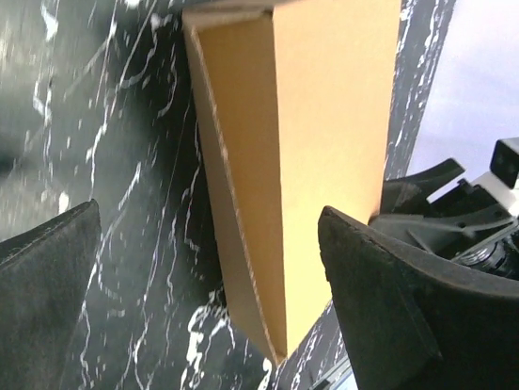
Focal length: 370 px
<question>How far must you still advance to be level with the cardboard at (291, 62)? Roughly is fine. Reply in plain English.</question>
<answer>Something like 8cm.</answer>
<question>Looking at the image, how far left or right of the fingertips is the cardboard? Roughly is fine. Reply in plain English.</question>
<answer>4cm right or so.</answer>
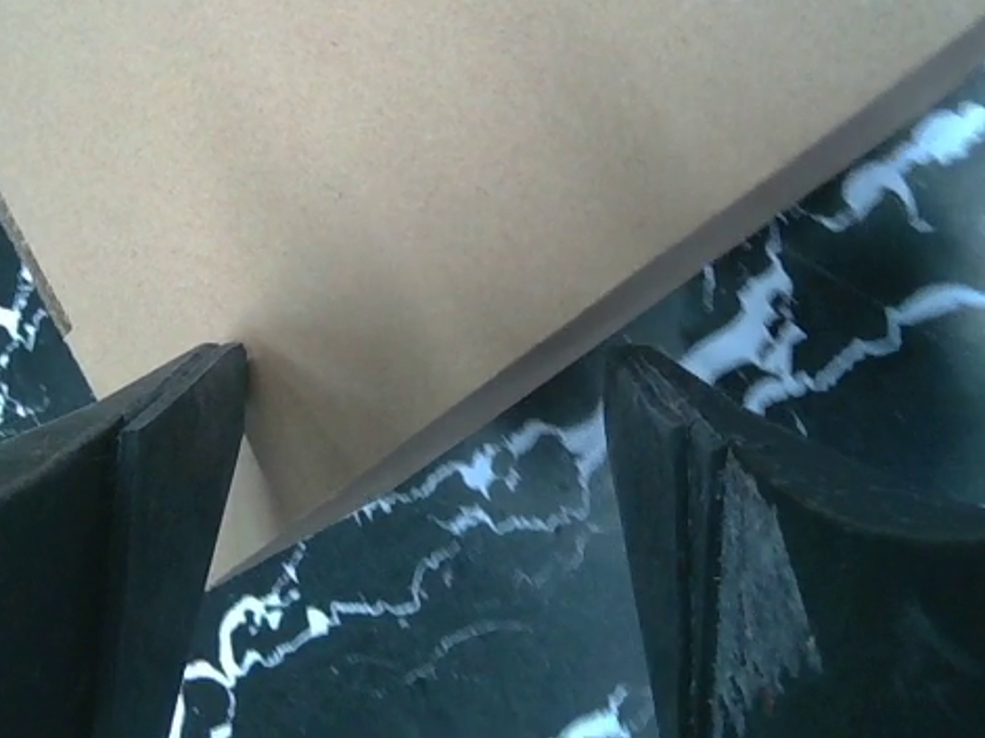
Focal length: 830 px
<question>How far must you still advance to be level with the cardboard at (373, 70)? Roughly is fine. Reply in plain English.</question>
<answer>Something like 4cm.</answer>
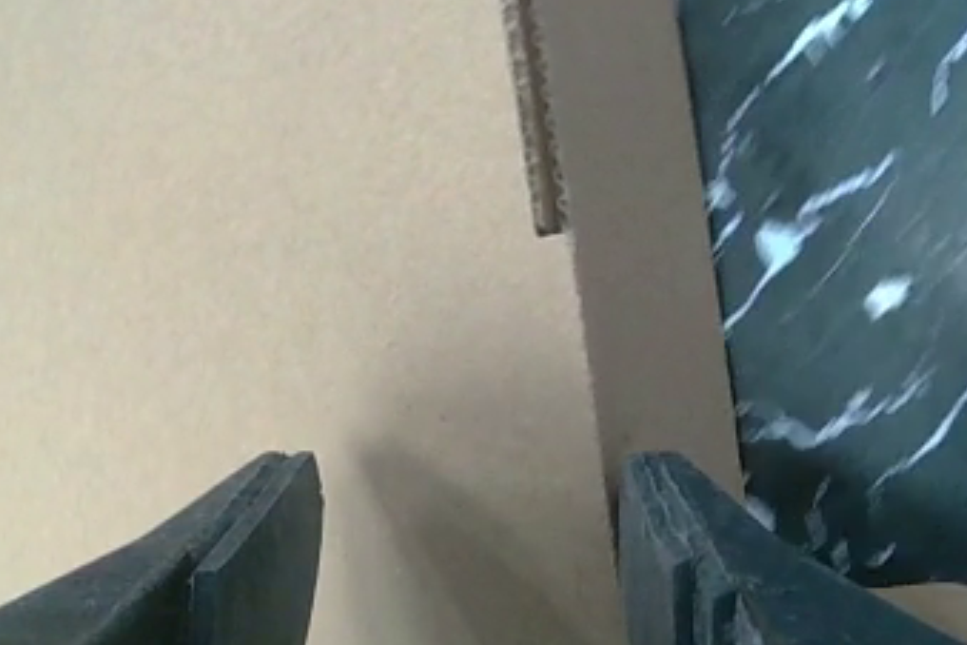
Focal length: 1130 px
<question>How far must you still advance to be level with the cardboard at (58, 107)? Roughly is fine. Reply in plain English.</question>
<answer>Something like 7cm.</answer>
